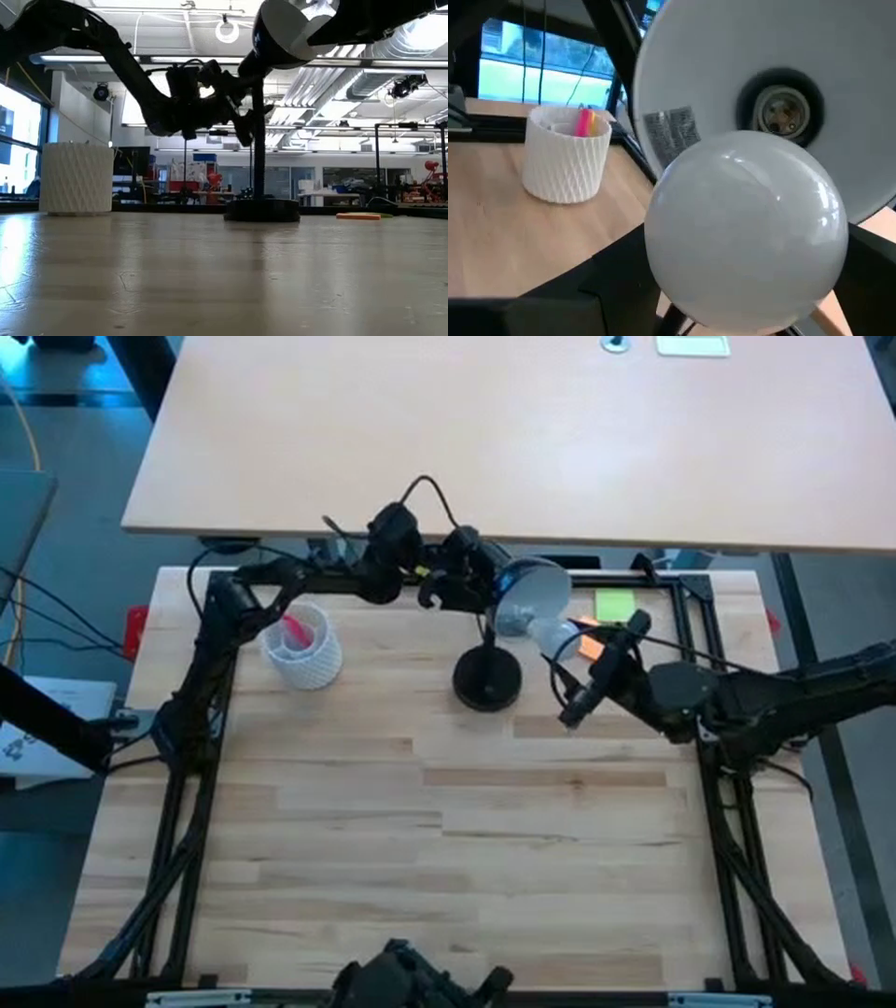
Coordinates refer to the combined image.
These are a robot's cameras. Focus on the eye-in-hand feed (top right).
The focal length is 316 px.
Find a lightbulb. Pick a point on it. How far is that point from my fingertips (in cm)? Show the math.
Where the fingertips would meet: at (746, 229), depth ≈ 10.9 cm
Lightbulb: at (744, 233), depth ≈ 7.5 cm
Ahead = object depth − fingertip depth = 7.5 − 10.9 = -3.4 cm
Right of the fingertips ≈ -0.4 cm
Down from the fingertips ≈ -0.5 cm
Total distance = √(ahead² + right² + down²) = √((-3.4)² + (-0.4)² + (-0.5)²) = 3.5 cm
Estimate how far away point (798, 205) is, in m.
0.076
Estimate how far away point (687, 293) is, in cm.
7.8
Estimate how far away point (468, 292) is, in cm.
33.1
